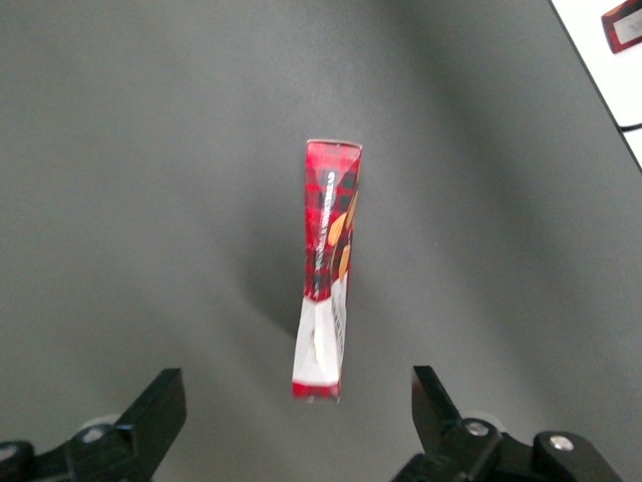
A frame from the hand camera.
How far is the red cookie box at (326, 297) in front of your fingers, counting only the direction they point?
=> 0.14 m along the approach axis.
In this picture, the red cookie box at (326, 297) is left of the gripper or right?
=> My answer: right.
